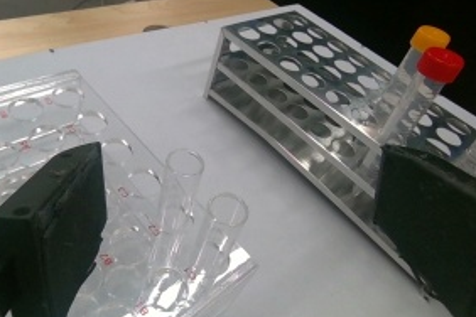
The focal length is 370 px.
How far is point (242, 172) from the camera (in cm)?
29.5
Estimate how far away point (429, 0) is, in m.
0.904
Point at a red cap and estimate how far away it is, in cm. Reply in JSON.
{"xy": [439, 66], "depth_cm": 19.8}
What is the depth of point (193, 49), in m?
0.409
